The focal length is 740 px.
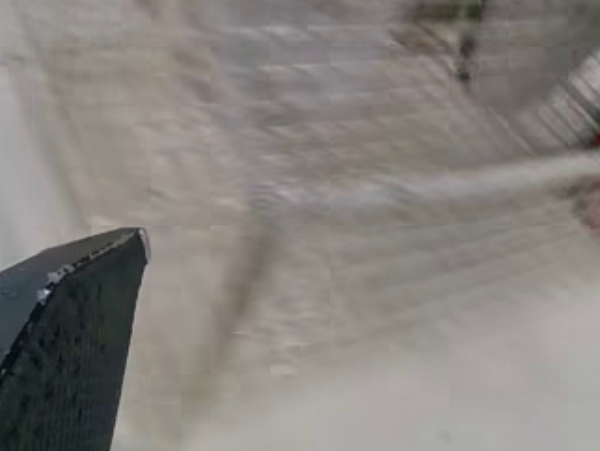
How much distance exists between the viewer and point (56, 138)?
0.252m

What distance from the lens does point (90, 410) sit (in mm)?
81

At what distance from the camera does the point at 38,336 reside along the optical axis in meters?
0.069

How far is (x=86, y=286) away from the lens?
0.080 meters

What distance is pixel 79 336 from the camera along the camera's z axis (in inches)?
3.07

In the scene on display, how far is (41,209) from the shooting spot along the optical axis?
231mm

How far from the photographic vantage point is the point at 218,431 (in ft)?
0.663

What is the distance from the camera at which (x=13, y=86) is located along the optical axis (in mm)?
261
